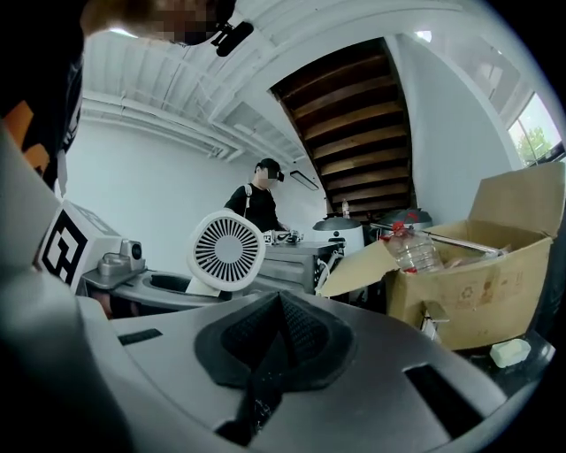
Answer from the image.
Tell me: pixel x=314, y=164 or pixel x=337, y=200, which is nearer the camera? pixel x=314, y=164
Which is the closer of the two, pixel x=229, y=180 or pixel x=384, y=165? pixel x=384, y=165
Camera-to-pixel x=321, y=195 range, in m? Just the number. 4.40
What depth does the camera see pixel x=314, y=109 at, in m? Just the number. 1.16
